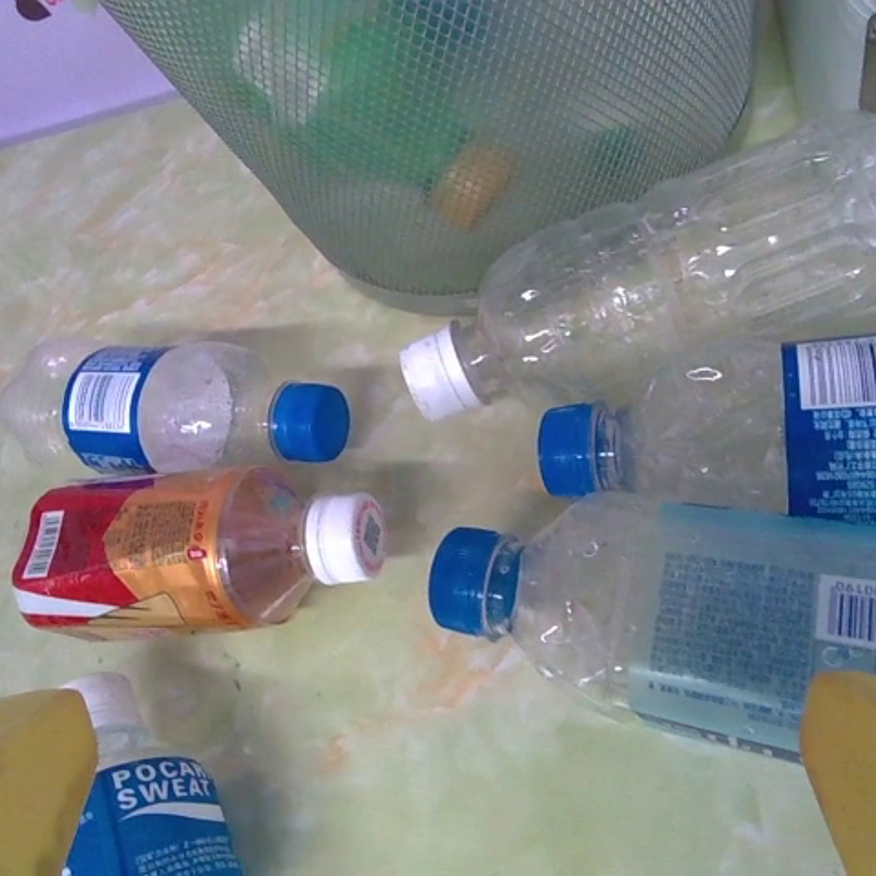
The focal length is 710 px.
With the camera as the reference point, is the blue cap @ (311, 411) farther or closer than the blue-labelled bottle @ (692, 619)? farther
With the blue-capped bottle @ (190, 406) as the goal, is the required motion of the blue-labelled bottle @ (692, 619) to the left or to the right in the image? left
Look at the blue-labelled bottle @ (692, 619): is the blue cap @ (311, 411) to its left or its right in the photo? left
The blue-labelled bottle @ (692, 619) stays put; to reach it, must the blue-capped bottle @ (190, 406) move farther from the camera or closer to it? closer
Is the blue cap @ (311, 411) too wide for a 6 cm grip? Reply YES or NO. NO.
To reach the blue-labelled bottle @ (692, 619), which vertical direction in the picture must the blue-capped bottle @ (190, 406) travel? down
